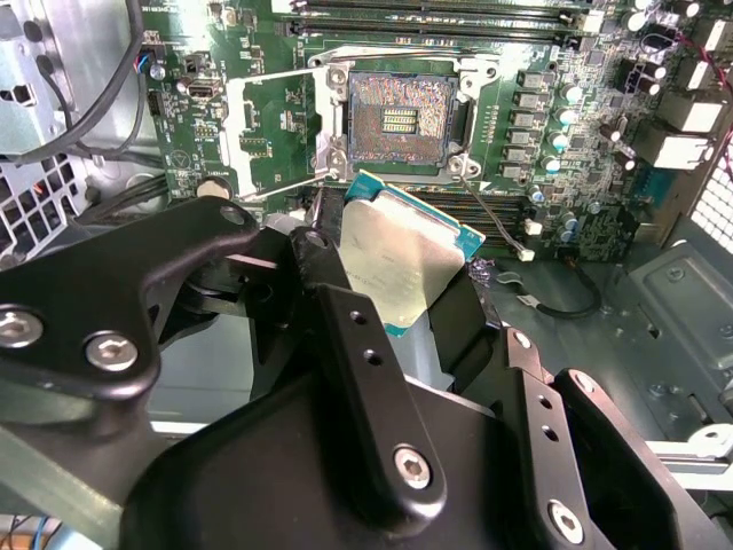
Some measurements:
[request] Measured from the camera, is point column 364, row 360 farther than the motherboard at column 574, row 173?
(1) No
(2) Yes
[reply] (1)
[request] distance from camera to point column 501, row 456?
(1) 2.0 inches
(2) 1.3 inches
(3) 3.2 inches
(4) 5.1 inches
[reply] (3)
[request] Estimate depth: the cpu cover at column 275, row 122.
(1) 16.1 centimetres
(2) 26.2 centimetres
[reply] (2)
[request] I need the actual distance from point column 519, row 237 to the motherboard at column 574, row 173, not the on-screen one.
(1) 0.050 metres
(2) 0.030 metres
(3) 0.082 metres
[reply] (1)
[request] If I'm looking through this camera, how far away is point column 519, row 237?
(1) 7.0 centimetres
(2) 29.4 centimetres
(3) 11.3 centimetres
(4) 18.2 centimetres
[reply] (2)
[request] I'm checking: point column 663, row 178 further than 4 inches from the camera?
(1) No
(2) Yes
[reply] (2)
